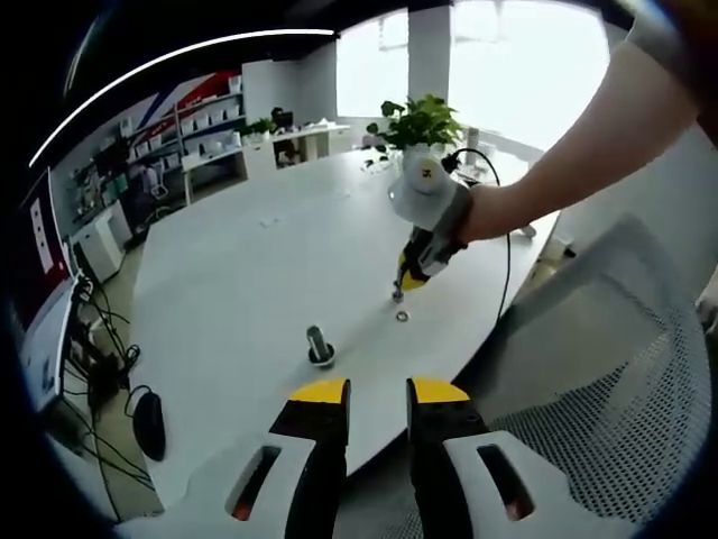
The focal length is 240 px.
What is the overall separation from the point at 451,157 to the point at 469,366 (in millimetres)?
274

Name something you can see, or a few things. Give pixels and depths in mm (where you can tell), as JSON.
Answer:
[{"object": "black cable", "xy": [508, 265]}, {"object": "grey mesh chair", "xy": [606, 382]}, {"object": "stud", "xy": [320, 345], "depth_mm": 271}, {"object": "potted plant", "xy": [421, 119], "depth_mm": 825}, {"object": "loose washer", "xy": [402, 318], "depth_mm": 361}]

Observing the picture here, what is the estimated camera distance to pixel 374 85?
2892 millimetres

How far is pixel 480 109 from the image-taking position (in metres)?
2.025

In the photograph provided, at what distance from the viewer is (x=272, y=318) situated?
0.359 metres

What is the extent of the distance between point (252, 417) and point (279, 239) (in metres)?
0.414

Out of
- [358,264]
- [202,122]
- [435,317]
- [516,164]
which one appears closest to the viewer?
[435,317]

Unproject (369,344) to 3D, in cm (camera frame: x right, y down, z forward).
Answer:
(-0.8, 9.9, 32.6)

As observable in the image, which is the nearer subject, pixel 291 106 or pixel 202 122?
pixel 202 122

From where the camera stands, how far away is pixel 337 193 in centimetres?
75.7

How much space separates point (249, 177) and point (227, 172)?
2197 millimetres

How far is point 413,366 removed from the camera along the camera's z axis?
297 millimetres

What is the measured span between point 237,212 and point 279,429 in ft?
2.650

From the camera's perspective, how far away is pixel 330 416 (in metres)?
0.075

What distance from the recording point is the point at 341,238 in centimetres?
53.9

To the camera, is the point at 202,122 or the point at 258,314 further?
the point at 202,122

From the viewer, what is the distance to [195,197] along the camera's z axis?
317.0cm

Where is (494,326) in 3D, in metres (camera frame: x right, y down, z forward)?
(0.191, 0.084, 0.343)
